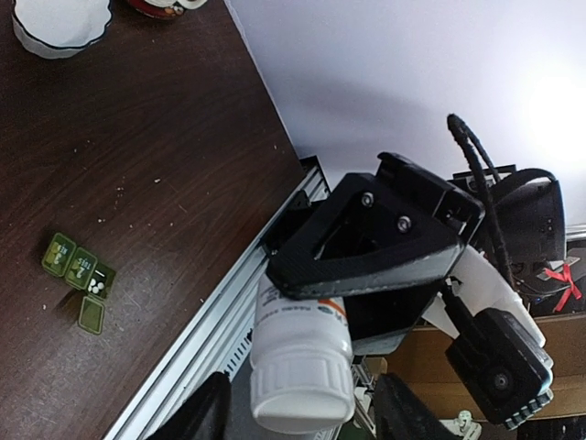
**Guess how far the point at (222, 57) is from the lens.**
roughly 52.4 cm

**What's the distance from my viewpoint to the point at (363, 404)?**
roughly 84.7 cm

**Could you estimate how much farther the point at (559, 297) is from the camera than the point at (309, 229)?**
roughly 35.1 cm

**Depth of the point at (100, 196) from the viewer?**
roughly 31.7 cm

